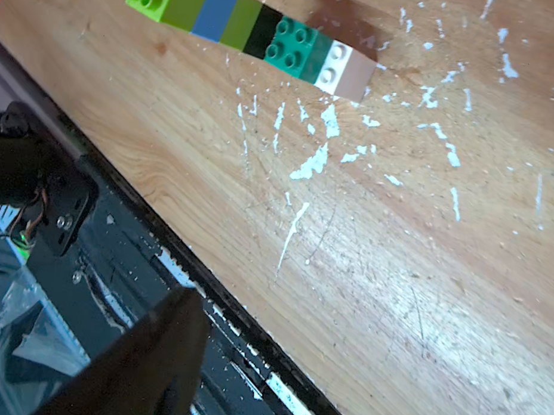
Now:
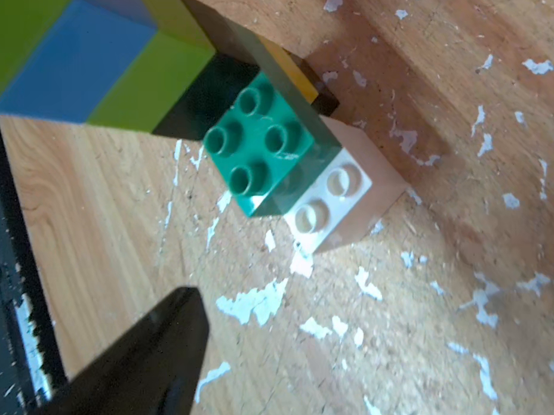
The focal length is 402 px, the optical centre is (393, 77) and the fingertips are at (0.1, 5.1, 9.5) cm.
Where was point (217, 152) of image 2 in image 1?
[273, 56]
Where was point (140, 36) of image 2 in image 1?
out of view
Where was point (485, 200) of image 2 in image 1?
[416, 51]
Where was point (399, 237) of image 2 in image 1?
[379, 90]
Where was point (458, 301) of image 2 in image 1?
[416, 104]
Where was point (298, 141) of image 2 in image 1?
[311, 35]
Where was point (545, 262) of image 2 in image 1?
[451, 65]
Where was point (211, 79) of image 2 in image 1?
[264, 19]
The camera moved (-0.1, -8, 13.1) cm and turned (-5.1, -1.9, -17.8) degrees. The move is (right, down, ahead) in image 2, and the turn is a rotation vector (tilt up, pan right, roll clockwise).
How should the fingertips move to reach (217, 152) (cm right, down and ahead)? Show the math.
Match in image 1: (273, 56)
Lens distortion: small
Corrected for the turn = (273, 56) rotated by (5.1, 1.9, 17.8) degrees = (303, -13)
Parallax in y = -13 - 152 = -165 px
Pixels from centre = -13 - 77 = -90 px
Depth = (focal length * move down - pixels from centre * move ahead) / parallax = (402 * (-8) - (-90) * 13.1) / (-165) = (-3216 - (-1179)) / (-165) = -2037 / (-165) = 12.3 cm
Right of the camera = (x - centre x) * depth / focal length = (217 - 393) * 12.3 / 402 = -5.4 cm
Down from the camera = (y - centre y) * depth / focal length = (152 - 77) * 12.3 / 402 = 2.3 cm
From the fingertips = (right, down, depth) - fingertips = (-5.4, 2.3, 12.3) - (0.1, 5.1, 9.5) = (-5.5, -2.8, 2.8) cm
Between the fingers? no
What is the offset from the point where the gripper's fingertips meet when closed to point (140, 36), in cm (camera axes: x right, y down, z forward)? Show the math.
Match in image 1: out of view, so can't triangulate
Estimated depth ≈ 9.9 cm
Right of the camera = (x - centre x) * depth / focal length = (140 - 393) * 9.9 / 402 = -6.2 cm
Down from the camera = (y - centre y) * depth / focal length = (36 - 77) * 9.9 / 402 = -1.0 cm
From the fingertips = (right, down, depth) - fingertips = (-6.2, -1.0, 9.9) - (0.1, 5.1, 9.5) = (-6.3, -6.1, 0.4) cm
Between the fingers? no
